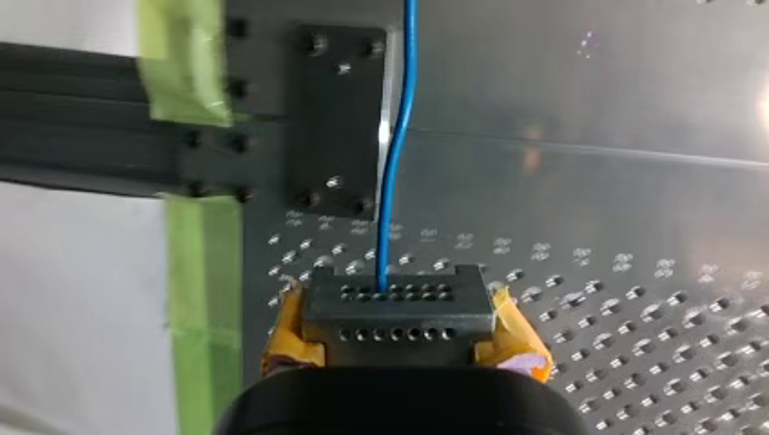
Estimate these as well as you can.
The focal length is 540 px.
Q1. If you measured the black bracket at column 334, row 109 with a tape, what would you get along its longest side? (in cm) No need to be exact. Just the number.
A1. 10

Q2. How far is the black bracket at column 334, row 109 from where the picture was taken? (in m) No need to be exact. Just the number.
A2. 0.29

